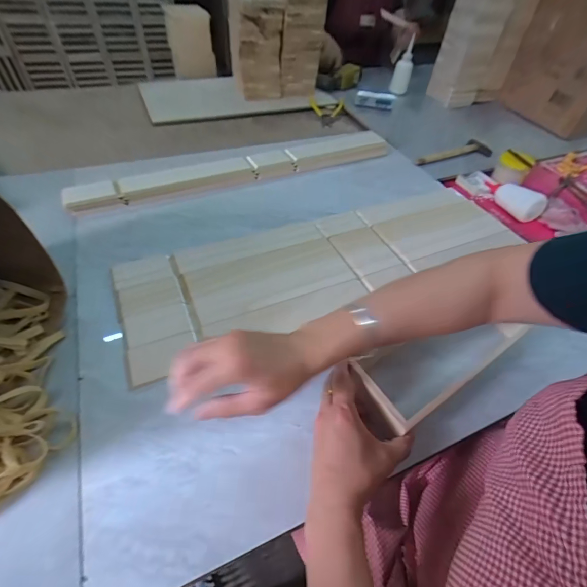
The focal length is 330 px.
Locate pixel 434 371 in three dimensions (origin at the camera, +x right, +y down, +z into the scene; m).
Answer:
(0.200, 0.110, 0.465)

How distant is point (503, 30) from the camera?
3.369ft

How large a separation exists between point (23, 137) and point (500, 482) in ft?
3.99

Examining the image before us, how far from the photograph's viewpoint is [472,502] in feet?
1.20

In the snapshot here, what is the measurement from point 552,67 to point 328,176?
86.4 centimetres

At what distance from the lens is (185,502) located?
343mm

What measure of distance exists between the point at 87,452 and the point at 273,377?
9.66 inches

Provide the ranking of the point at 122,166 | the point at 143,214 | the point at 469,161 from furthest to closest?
the point at 469,161 > the point at 122,166 > the point at 143,214

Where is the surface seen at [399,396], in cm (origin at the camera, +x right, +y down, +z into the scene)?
(14.0, 13.6, 43.2)

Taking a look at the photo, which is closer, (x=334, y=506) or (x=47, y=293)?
(x=334, y=506)

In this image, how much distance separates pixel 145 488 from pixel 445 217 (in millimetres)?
698

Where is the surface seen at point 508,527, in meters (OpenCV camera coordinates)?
(0.134, 0.145, 0.204)

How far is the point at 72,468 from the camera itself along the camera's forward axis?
35.3 centimetres

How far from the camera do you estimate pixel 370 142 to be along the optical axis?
84.5 cm

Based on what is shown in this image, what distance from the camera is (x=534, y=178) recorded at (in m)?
0.94

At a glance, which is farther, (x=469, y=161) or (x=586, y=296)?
(x=469, y=161)

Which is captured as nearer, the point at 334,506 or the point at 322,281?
the point at 334,506

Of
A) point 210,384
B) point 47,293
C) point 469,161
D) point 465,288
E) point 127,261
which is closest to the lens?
point 210,384

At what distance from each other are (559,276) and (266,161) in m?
0.61

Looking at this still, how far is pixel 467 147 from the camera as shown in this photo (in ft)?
3.00

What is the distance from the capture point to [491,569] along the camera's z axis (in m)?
0.19

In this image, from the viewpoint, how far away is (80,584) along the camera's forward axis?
0.30 m

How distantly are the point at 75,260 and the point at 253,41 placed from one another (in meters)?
0.84
